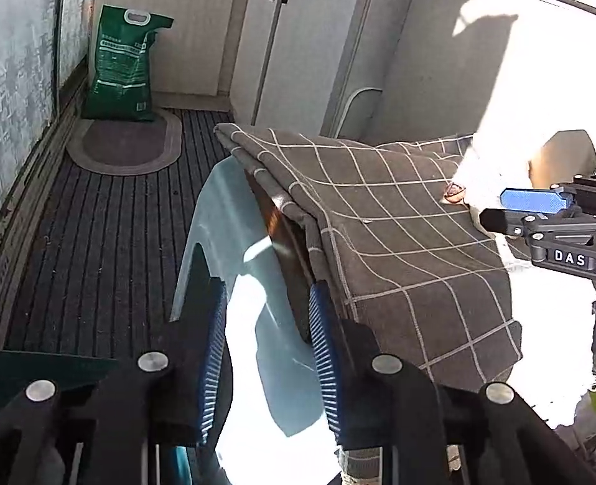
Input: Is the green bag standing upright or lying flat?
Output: The green bag is standing upright.
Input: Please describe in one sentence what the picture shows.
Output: A black two-fingered gripper is positioned before a pale blue plastic item draped with a checked cloth, with a ribbed floor and a green bag in the background.
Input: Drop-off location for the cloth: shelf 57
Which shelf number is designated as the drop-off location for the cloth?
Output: The designated drop-off location is shelf 57.
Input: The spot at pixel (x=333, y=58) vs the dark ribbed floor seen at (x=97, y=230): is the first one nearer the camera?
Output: Yes.
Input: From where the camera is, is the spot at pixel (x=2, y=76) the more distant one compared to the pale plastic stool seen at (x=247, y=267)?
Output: Yes.
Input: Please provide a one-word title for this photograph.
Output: Sunlight
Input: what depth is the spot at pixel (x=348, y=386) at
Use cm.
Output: 8.0 cm.
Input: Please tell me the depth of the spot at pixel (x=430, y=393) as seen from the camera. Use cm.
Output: 7.2 cm.
